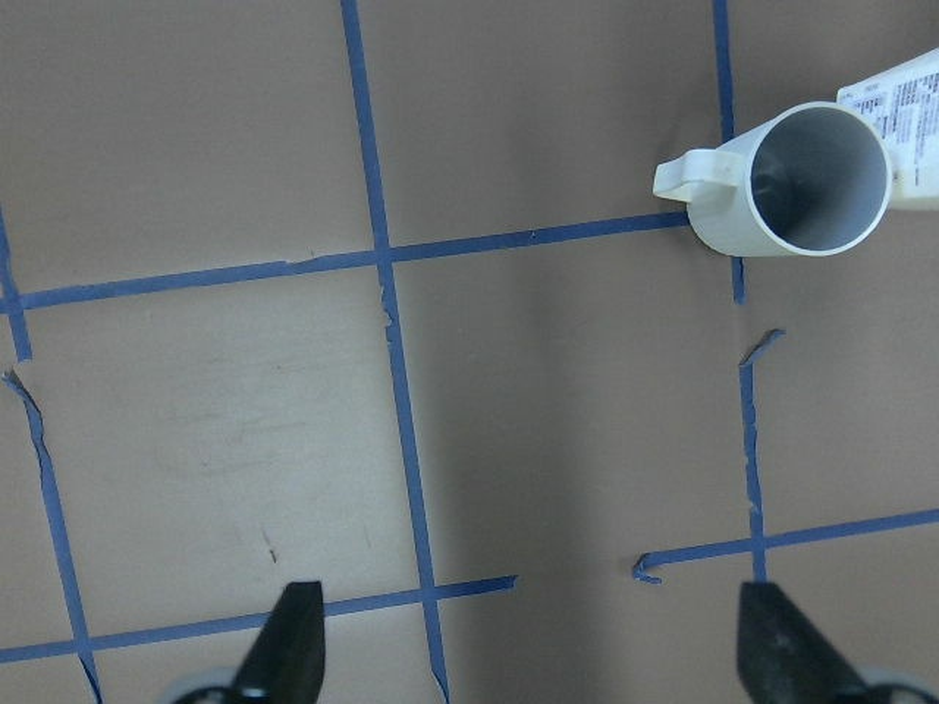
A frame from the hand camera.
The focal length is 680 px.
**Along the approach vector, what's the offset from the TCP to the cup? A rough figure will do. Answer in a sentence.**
To be level with the cup, the gripper must still advance 0.30 meters.

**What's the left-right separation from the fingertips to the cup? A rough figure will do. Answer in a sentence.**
To be in line with the cup, the fingertips should slide 0.20 meters right.

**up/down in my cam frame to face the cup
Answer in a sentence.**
In the wrist camera frame, the gripper points at the cup by going up.

